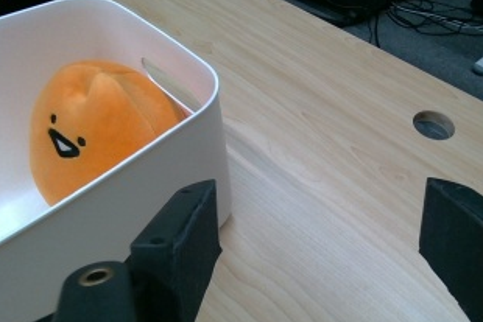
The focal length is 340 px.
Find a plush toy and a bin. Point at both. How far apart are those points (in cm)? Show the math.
Plush toy: at (89, 134), depth ≈ 20.6 cm
Bin: at (155, 184), depth ≈ 19.6 cm
Difference across the image ≈ 5.4 cm
Depth difference = 20.6 - 19.6 = 1.0 cm
Total distance = √(difference across the image² + depth difference²) = √(5.4² + 1.0²) = 5.5 cm
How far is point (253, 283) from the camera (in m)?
0.285
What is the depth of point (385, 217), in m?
0.327
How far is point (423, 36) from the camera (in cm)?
167.5
